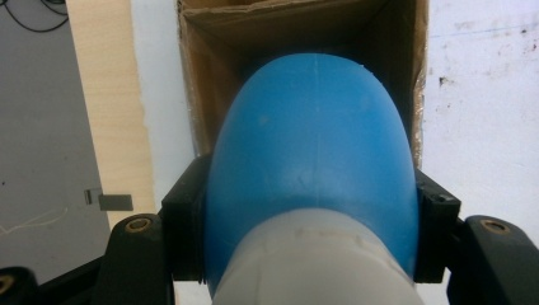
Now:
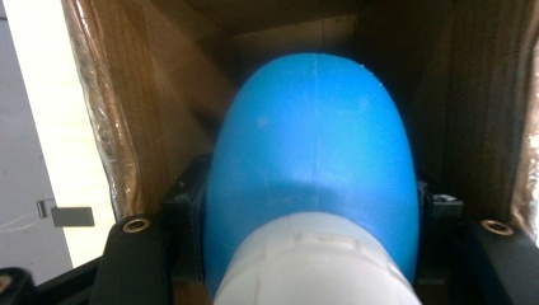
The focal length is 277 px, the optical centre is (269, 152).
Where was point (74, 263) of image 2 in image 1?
hidden
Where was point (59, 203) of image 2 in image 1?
[104, 191]
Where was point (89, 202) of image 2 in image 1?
[130, 190]
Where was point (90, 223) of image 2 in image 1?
[130, 208]
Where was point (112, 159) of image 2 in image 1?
[198, 142]
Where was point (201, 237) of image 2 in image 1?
on the gripper
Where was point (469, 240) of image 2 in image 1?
on the gripper
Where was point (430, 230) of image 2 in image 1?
on the gripper
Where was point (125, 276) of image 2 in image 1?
on the gripper
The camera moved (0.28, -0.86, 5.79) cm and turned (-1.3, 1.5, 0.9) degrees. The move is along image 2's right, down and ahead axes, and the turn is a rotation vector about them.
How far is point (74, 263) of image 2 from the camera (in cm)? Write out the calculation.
Same point in image 1: hidden, so can't triangulate
Depth ≈ 29.9 cm
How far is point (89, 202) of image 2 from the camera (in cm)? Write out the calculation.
Same point in image 1: (130, 190)
Lens distortion: small
Corrected for the turn = (130, 190) rotated by (1.3, -1.5, -0.9) degrees = (122, 186)
Disparity in x = 122 − 89 = 33 px
Pixels from centre = 122 − 269 = -147 px
Depth = (focal length × move right − pixels from centre × move ahead) ÷ disparity = (277 × 0.28 − (-147) × 5.79) ÷ 33 = (77.56 − (-851.13)) ÷ 33 = 928.69 ÷ 33 = 28.1 cm
